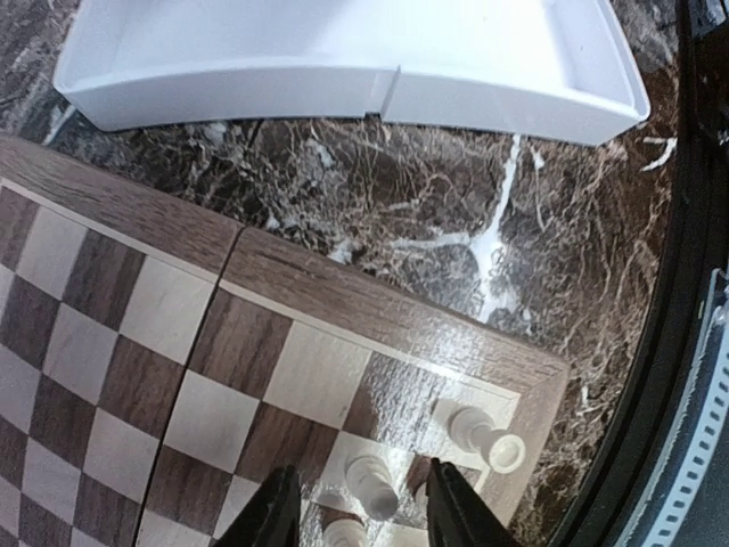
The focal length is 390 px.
How far does point x=613, y=455 sit from point x=273, y=150 (millimeters)? Tell me briefly. Close to 236 mm.
Is it the case that point x=172, y=201 is closer to the camera than point x=613, y=455? yes
Guess how far point x=273, y=150 is from the lens. I need it in millimeters. Tell me briefly. 163 mm, roughly.
Please compute the straight-line distance between point x=302, y=511 and point x=284, y=307. I need it in millimeters. Tell me briefly. About 76 mm.
How far is it from point x=172, y=201 over to point x=292, y=372 (millimeters)? Tell me briefly. roughly 75 mm
What is the depth value of point x=284, y=307 (millimeters)? Tell me briefly. Close to 132 mm.
